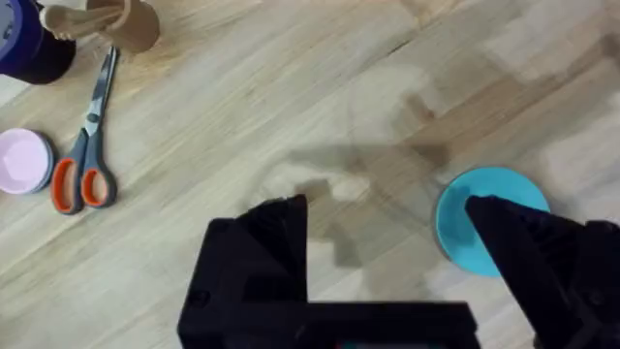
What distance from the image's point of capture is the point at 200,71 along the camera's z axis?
42.2 centimetres

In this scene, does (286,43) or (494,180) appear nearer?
(494,180)

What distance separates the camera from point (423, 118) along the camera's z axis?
39.0 cm

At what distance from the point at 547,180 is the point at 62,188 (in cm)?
55.5

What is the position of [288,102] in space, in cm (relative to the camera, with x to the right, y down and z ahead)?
(-2.2, -8.8, 40.8)

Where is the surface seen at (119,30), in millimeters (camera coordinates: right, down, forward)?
(-202, -158, 379)

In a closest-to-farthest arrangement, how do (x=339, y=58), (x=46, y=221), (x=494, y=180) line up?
(x=494, y=180)
(x=339, y=58)
(x=46, y=221)

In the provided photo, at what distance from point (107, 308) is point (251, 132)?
273mm

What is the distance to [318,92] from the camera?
40.4cm

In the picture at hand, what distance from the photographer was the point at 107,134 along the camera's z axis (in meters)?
0.432

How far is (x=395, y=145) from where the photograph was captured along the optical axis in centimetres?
39.2

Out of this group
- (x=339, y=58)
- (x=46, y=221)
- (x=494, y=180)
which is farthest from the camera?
(x=46, y=221)

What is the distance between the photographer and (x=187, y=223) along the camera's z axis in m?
0.416

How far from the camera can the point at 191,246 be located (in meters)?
0.414

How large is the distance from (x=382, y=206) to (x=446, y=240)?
7.5 centimetres

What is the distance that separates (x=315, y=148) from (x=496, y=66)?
0.708 feet

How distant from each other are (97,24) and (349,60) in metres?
0.270

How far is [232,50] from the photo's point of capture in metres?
0.418

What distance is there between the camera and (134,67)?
43.2 centimetres

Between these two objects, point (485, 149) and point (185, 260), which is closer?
point (485, 149)

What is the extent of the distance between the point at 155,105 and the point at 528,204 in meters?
0.433

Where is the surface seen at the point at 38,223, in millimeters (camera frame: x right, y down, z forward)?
(-334, 56, 438)

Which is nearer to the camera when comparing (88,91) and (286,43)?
(286,43)
